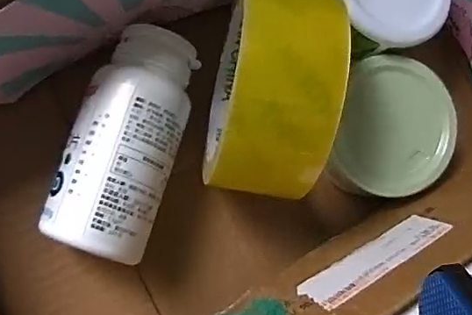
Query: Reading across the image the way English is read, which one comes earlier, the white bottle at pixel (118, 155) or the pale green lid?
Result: the white bottle
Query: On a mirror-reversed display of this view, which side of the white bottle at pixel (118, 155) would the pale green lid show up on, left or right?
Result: left
